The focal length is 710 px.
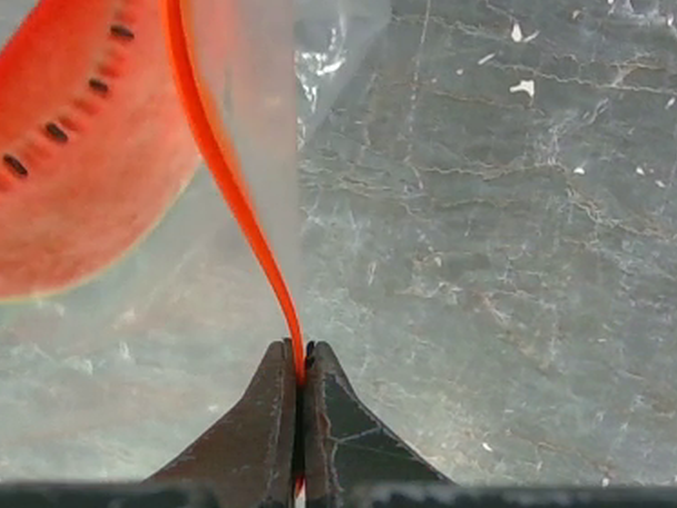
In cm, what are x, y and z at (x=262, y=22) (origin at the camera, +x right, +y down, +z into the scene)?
(-3.8, -11.5, 35.4)

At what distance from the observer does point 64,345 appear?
0.406 m

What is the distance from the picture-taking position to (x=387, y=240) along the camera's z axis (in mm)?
358

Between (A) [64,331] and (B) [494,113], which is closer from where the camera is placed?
(B) [494,113]

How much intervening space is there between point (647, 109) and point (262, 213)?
0.623ft

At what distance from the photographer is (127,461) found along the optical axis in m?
0.408

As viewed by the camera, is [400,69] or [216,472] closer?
[216,472]

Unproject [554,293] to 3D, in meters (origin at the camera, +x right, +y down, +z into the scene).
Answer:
(0.104, 0.019, 0.345)

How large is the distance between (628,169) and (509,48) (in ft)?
0.258

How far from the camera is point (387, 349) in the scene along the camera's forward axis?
0.366 m

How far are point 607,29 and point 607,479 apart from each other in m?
0.215

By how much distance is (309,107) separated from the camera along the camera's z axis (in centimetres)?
35.7

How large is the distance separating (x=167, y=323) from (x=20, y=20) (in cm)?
18.5

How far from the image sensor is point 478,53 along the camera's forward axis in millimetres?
337

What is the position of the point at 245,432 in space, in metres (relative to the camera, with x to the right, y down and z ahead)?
(-0.013, 0.024, 0.094)

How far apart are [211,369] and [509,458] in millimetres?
164

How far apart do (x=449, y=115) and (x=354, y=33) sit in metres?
0.061

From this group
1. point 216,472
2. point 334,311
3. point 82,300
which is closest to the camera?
point 216,472

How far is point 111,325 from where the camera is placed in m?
0.397

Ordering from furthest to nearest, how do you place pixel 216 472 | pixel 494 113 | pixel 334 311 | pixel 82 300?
pixel 82 300 → pixel 334 311 → pixel 494 113 → pixel 216 472

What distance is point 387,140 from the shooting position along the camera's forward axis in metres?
0.351

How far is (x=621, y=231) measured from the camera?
1.098 ft

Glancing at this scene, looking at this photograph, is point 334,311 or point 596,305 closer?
point 596,305
